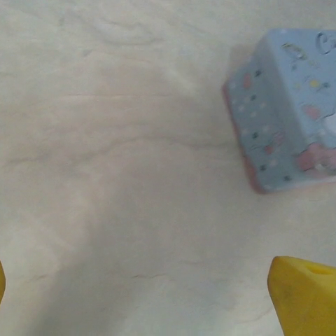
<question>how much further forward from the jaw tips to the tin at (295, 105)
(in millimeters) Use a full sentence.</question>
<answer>The along-axis distance from the fingertips to the tin at (295, 105) works out to 138 mm.</answer>
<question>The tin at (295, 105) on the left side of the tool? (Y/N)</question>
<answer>N</answer>
